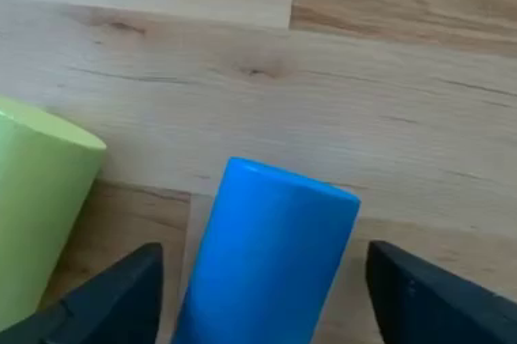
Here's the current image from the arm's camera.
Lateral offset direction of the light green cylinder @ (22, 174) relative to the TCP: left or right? Left
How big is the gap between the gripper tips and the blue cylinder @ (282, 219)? 2.9 centimetres
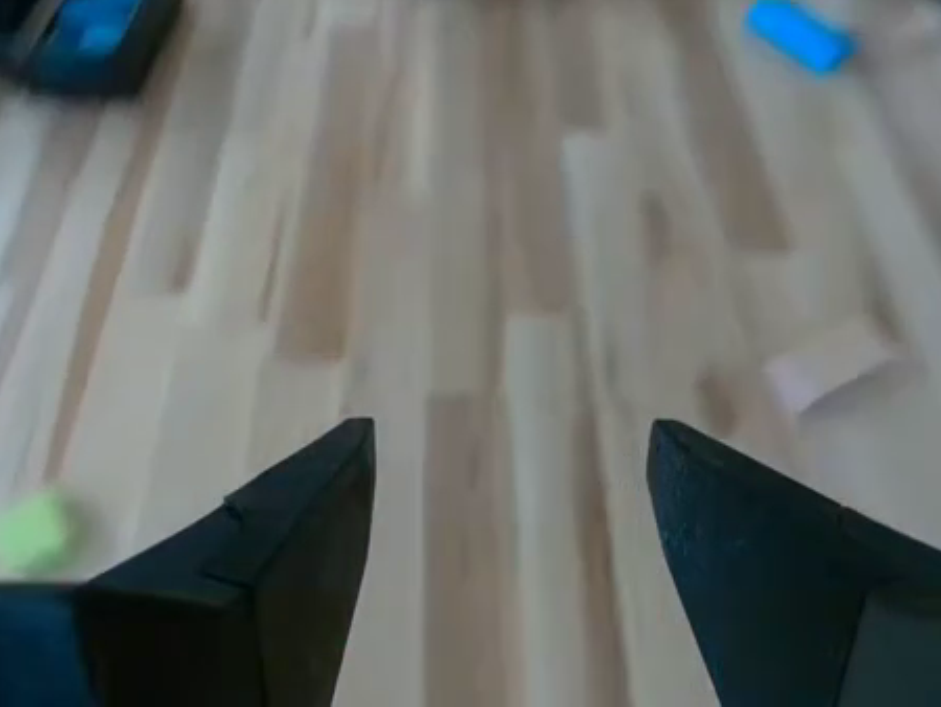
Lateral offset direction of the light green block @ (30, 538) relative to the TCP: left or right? Left
